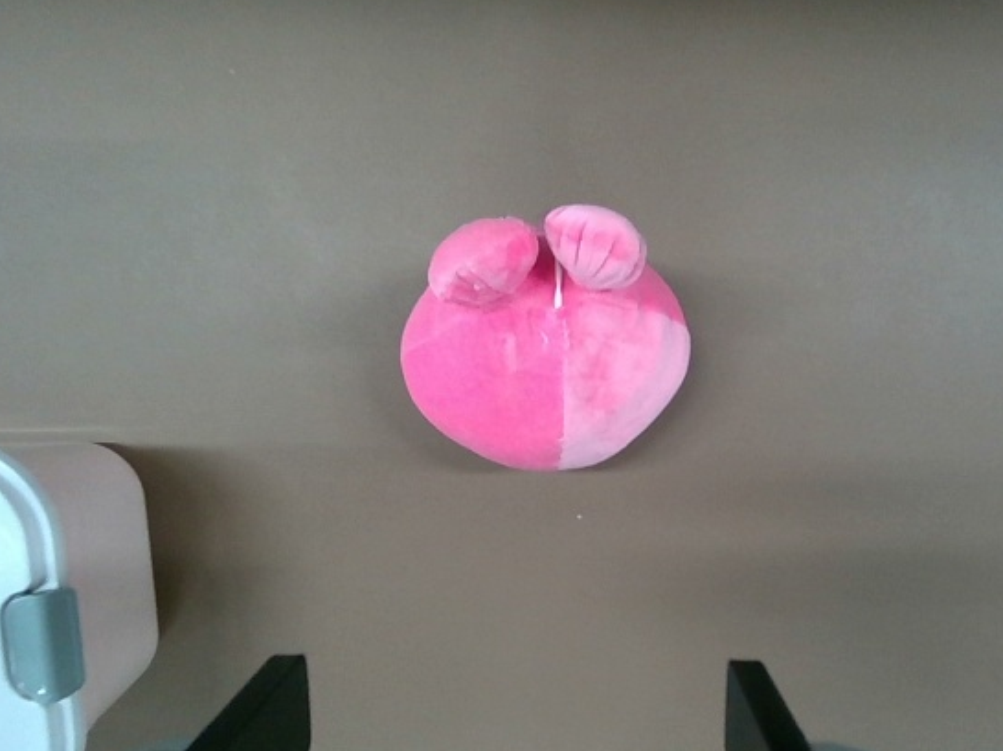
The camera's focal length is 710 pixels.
Question: 30 cm: is the toy wider than that? Answer in JSON.
Answer: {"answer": false}

Question: Please report the distance between the lens and the toy. [cm] Answer in JSON.
Answer: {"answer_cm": 40.1}

